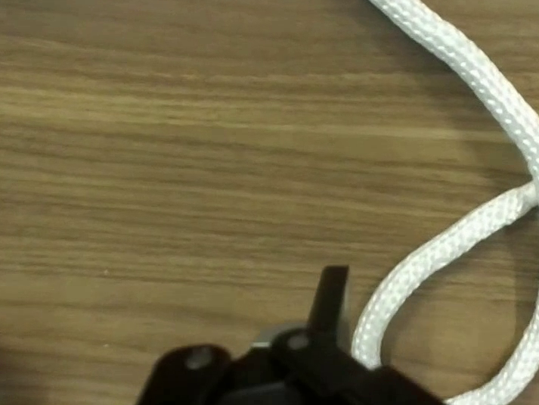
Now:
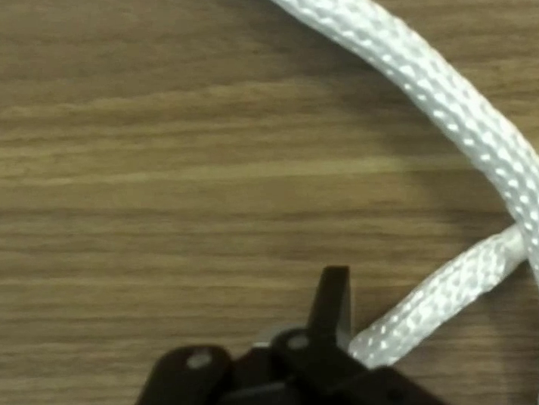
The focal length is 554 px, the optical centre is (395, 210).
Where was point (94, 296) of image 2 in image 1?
[247, 205]
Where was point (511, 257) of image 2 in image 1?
[527, 201]
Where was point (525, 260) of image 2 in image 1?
[536, 206]
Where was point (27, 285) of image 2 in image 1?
[205, 193]
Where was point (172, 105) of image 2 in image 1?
[318, 83]
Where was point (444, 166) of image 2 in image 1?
[489, 138]
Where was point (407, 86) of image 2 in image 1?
[472, 83]
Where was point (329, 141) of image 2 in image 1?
[415, 116]
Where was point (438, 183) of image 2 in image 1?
[483, 150]
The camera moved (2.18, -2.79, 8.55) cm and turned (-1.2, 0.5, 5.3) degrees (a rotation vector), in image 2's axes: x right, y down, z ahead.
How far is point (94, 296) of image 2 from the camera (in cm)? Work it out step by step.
Match in image 1: (247, 205)
Lens distortion: small
Without the rotation = (247, 205) rotated by (1.2, -0.5, -5.3) degrees = (241, 207)
Shift in x = 241 - 94 = 147 px
Pixels from centre = 241 - 395 = -154 px
Depth = (focal length * move right - pixels from centre * move ahead) / shift = (554 * 2.18 - (-154) * 8.55) / 147 = (1207.72 - (-1316.7)) / 147 = 2524.42 / 147 = 17.2 cm
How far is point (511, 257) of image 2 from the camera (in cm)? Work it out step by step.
Match in image 1: (527, 201)
Lens distortion: small
Without the rotation = (527, 201) rotated by (1.2, -0.5, -5.3) degrees = (520, 178)
Shift in y = 178 - 257 = -79 px
Pixels from centre = 178 - 210 = -32 px
Depth = (focal length * move down - pixels from centre * move ahead) / shift = (554 * (-2.79) - (-32) * 8.55) / (-79) = (-1545.66 - (-273.6)) / (-79) = -1272.06 / (-79) = 16.1 cm
